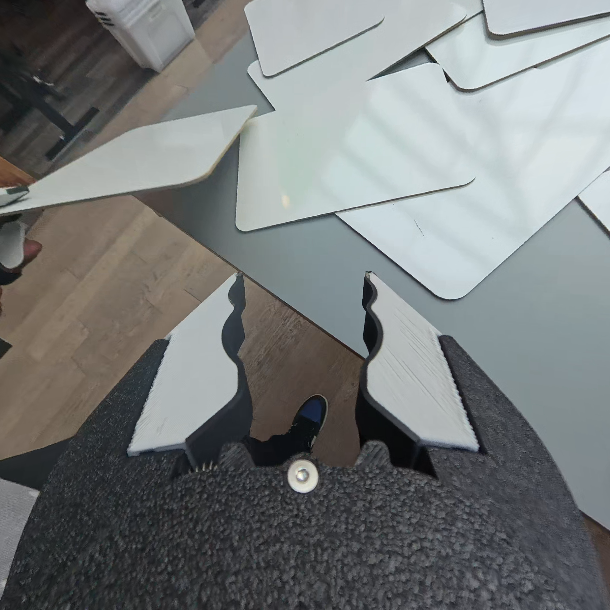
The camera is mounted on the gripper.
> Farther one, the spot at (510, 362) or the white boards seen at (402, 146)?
The white boards seen at (402, 146) is the farther one.
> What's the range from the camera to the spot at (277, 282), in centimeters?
35 cm.
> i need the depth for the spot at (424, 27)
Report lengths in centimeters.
It's roughly 42 cm from the lens.
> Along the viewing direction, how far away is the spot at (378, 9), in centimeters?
Its depth is about 47 cm.
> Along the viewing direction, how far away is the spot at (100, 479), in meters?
About 0.06 m.
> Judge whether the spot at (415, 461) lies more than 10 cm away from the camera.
Nope.
